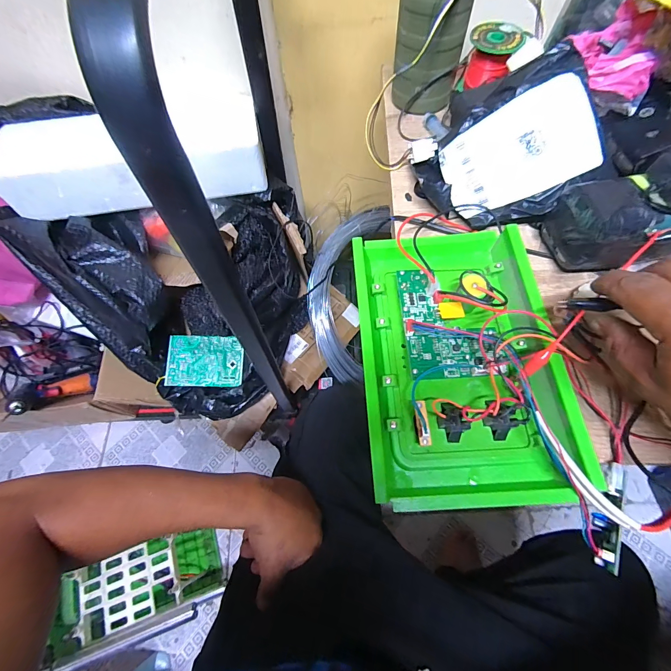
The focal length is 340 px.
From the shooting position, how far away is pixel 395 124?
0.478 m

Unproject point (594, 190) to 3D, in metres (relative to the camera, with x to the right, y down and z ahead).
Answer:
(0.240, -0.135, 0.312)

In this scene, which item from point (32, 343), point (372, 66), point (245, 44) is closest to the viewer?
point (245, 44)

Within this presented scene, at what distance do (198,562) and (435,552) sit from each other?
621 mm

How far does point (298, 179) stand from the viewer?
842 mm

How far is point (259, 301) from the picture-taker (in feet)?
2.445

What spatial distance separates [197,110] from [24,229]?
16.21 inches

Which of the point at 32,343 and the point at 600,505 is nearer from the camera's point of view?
the point at 600,505

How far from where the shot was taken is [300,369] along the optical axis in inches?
33.83

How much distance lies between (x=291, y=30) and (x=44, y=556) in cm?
76.0

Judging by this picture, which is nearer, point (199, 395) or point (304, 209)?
point (199, 395)

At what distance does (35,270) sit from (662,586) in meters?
1.613

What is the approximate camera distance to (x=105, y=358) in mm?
826

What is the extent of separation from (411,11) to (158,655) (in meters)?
1.323

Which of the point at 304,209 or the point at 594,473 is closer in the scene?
the point at 594,473

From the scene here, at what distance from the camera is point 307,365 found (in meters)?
0.867

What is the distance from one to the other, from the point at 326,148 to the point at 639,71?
563 millimetres

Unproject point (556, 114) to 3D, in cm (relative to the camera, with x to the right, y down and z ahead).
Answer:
(22.5, -22.5, 34.2)

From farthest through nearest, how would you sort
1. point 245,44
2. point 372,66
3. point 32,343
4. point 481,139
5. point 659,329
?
point 32,343, point 372,66, point 245,44, point 481,139, point 659,329

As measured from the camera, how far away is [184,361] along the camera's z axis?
30.39 inches

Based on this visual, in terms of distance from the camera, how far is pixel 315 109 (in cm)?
68.5

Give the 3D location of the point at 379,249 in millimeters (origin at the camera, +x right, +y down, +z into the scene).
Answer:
(48, -94, 366)

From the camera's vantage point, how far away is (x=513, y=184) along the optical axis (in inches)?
14.40
